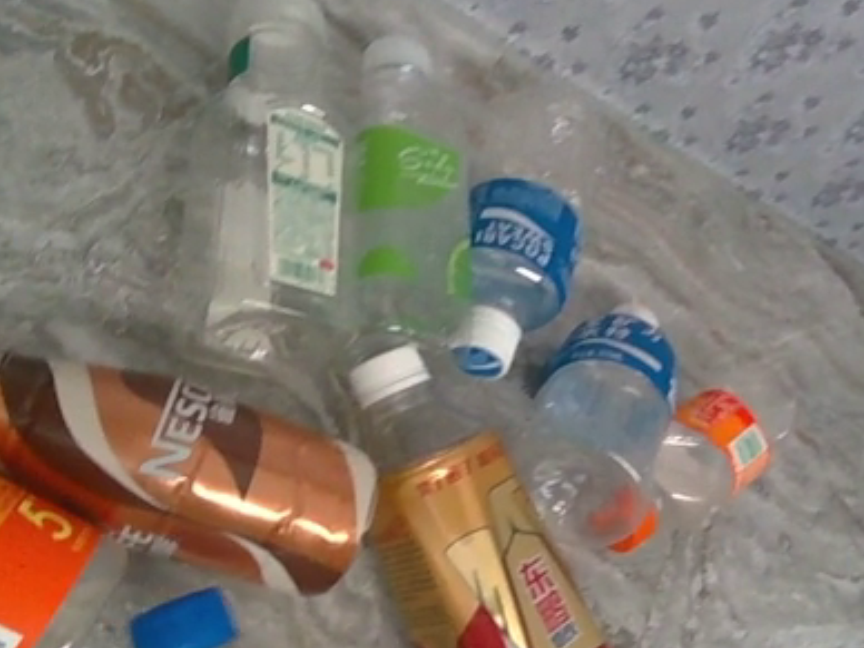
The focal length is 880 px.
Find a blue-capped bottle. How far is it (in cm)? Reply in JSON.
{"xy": [593, 442], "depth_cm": 37.6}
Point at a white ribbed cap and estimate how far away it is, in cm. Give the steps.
Position in the image: (388, 52)
Endpoints: (366, 52), (428, 55)
Span in the image = √((428 - 366)² + (55 - 52)²) = 62 px
True span ≈ 2.9 cm
Depth = focal length · true span / span in the image = 880 · 2.9 / 62 = 41.2 cm
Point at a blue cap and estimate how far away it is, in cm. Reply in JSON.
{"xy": [185, 626], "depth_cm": 25.8}
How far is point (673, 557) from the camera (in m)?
0.501
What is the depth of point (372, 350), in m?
0.350
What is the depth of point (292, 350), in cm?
34.9
